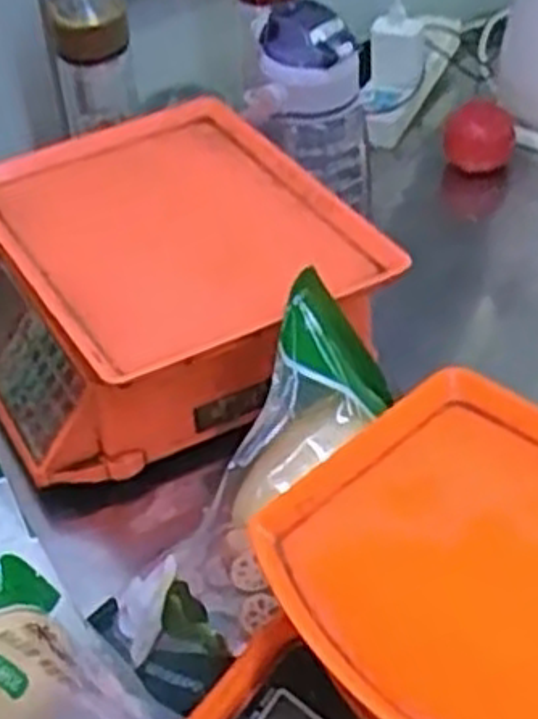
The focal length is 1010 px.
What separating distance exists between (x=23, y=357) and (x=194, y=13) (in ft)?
1.525

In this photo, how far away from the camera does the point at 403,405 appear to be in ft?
2.044

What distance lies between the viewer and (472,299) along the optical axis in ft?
3.745

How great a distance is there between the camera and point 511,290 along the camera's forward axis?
1.134 m

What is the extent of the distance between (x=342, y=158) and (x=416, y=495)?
16.36 inches

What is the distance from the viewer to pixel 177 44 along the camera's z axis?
1.102 m

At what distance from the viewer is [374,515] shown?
0.560m

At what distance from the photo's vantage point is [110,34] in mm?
910

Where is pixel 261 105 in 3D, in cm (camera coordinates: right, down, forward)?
(-0.8, -20.6, 90.5)

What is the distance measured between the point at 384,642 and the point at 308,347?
0.750 ft

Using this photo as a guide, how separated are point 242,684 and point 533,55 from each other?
741mm

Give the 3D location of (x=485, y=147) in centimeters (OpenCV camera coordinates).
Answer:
(20.8, -19.7, 105.2)

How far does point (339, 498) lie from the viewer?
0.574 meters

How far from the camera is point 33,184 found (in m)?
0.856

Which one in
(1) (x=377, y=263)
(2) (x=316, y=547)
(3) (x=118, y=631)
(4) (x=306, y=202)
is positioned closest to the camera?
(2) (x=316, y=547)

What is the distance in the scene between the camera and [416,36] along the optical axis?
3.617ft

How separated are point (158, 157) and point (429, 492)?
1.444ft

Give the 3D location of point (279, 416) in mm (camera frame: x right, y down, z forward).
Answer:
(6, 38, 659)

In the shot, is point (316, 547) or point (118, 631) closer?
point (316, 547)

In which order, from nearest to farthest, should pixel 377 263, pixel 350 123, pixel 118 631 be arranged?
pixel 118 631 < pixel 377 263 < pixel 350 123

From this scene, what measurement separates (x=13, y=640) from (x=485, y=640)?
10.09 inches
